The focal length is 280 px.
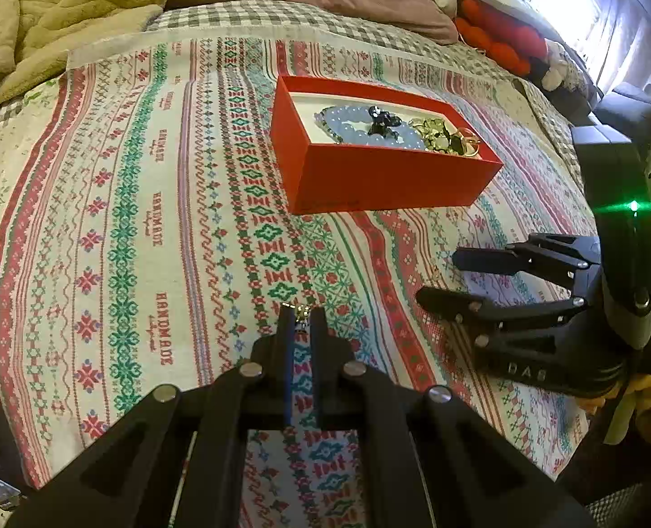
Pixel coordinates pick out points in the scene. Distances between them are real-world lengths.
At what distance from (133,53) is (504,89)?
0.72 meters

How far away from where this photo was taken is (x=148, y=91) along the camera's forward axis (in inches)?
8.23

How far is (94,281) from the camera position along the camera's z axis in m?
0.12

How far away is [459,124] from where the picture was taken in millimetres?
225

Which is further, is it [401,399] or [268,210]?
[268,210]

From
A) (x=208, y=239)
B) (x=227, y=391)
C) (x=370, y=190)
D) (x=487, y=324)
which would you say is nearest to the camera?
(x=227, y=391)

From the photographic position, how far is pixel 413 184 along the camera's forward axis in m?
0.18

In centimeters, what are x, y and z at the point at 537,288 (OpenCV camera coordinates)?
(20.7, 2.7, 21.3)

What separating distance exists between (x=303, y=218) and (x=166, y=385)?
0.437 feet

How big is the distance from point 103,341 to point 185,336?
4.9 centimetres

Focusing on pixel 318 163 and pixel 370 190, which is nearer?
pixel 318 163

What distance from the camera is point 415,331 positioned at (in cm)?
16.1

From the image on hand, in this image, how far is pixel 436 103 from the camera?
0.23 meters

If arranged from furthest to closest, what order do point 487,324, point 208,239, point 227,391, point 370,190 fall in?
point 370,190, point 208,239, point 487,324, point 227,391

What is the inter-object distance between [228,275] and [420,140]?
17.2 centimetres

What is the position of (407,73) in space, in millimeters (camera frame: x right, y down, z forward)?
(140, -303, 357)

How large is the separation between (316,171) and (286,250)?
4.8 centimetres

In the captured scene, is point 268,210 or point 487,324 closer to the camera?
point 487,324

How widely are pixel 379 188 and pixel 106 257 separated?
18.0cm

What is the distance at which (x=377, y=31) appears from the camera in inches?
14.44

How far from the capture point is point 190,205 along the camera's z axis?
15.6cm

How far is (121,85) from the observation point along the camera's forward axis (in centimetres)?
21.6

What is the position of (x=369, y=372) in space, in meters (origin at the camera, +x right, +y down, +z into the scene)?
(0.014, 0.033, 0.078)
